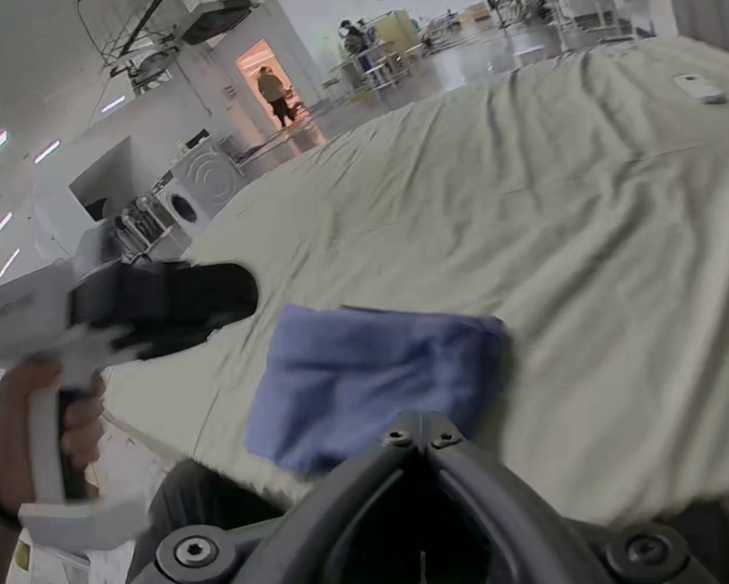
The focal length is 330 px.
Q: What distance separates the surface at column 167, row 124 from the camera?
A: Approximately 248.1 in.
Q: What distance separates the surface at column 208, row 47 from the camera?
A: Approximately 242.8 in.
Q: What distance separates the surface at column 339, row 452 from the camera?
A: Approximately 9.6 in.
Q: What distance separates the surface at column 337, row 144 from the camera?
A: Approximately 42.5 in.
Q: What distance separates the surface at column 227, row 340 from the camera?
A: Approximately 20.0 in.
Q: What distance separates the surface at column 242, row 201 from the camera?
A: Approximately 49.6 in.
